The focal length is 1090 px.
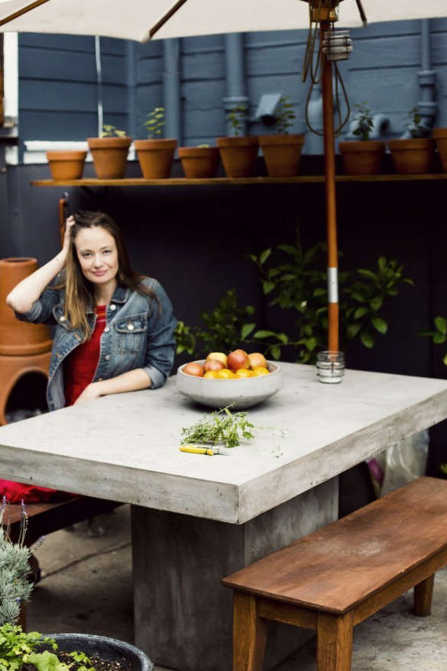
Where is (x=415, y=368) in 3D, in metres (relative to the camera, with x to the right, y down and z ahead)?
(0.93, 0.16, 5.27)

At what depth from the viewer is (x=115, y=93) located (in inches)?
272

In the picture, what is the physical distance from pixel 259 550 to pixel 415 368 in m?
2.06

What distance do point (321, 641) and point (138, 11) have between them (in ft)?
9.41

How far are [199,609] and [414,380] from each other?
124 cm

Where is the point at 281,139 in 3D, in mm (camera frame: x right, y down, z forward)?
(282, -945, 5235)

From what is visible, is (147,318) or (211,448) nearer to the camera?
(211,448)

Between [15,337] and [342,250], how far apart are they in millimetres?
1817

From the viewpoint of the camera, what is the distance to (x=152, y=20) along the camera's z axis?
4.67 m

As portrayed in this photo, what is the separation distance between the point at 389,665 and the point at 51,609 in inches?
50.2

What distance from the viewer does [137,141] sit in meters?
5.74

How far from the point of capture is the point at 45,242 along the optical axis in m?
6.44

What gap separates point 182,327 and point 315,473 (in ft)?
6.95

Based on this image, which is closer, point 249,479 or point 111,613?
point 249,479

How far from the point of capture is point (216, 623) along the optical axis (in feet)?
11.3

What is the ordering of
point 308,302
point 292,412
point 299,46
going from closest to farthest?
1. point 292,412
2. point 308,302
3. point 299,46

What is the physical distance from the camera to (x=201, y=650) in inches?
138

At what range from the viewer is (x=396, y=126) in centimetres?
594

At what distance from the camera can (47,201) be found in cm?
640

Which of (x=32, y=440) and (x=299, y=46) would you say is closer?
(x=32, y=440)

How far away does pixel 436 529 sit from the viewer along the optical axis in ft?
11.2

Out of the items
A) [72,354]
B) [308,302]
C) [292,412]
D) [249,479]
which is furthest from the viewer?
[308,302]

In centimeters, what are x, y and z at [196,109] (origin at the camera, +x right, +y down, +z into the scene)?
(-17, -139, 666)
